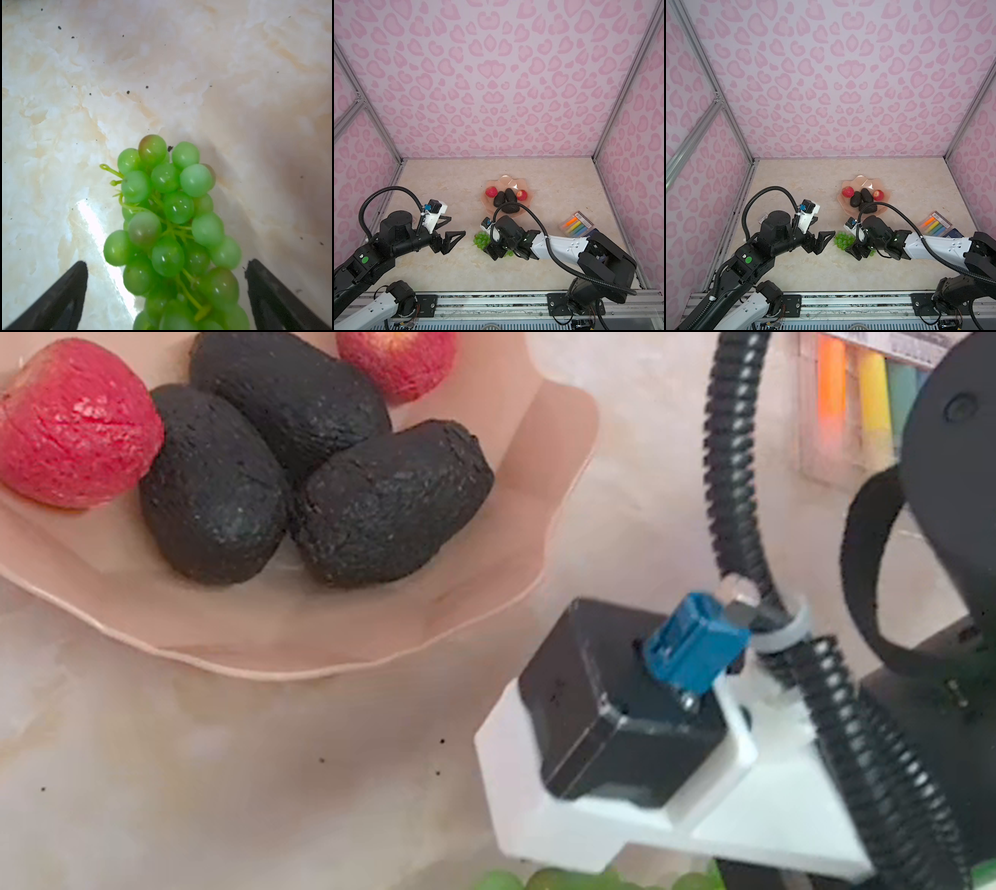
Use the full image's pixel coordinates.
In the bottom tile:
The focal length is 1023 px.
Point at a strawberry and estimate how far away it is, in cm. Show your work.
Position in the image: (70, 426)
Endpoints: (18, 496), (130, 367)
Size in pixels = √((130 − 18)² + (496 − 367)²) = 171 px
Physical size ≈ 5.6 cm
Distance from the camera = focal length × physical size / size in pixels = 1023 × 5.6 / 171 = 33.5 cm
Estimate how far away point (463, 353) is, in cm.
47.2
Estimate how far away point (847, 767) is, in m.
0.200
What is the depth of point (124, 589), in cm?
37.0
